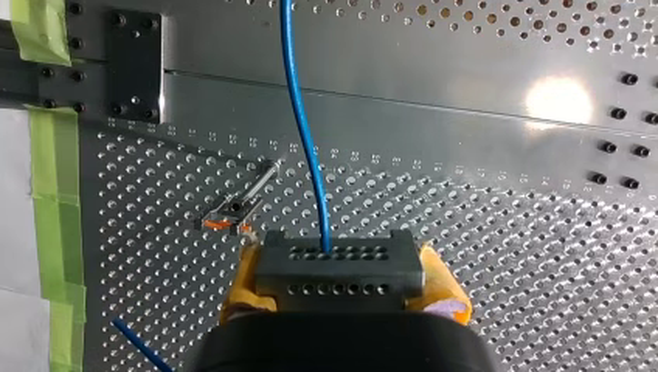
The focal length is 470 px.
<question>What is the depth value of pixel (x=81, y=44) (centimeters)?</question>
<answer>The depth is 43.6 cm.</answer>
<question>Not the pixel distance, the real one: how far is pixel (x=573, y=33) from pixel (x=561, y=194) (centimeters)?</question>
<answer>14.4 cm</answer>
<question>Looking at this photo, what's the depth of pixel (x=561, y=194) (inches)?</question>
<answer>Estimated at 17.5 in.</answer>
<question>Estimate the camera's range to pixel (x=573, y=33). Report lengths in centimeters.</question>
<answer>I'd say 40.2 cm.</answer>
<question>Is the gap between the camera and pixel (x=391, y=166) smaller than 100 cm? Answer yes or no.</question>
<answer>yes</answer>
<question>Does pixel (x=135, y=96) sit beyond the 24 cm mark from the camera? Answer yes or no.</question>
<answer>yes</answer>
